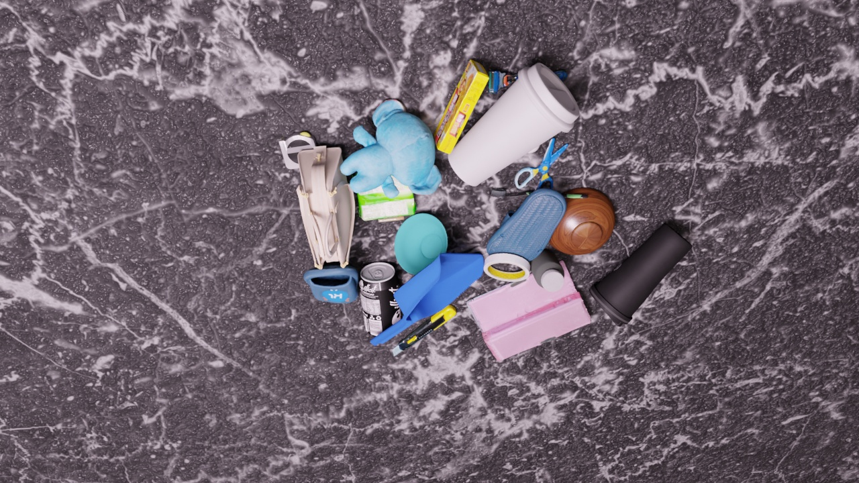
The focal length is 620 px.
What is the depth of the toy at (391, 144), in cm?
109.7
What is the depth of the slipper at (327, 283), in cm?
121.0
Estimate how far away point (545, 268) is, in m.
1.21
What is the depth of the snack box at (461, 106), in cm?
107.4
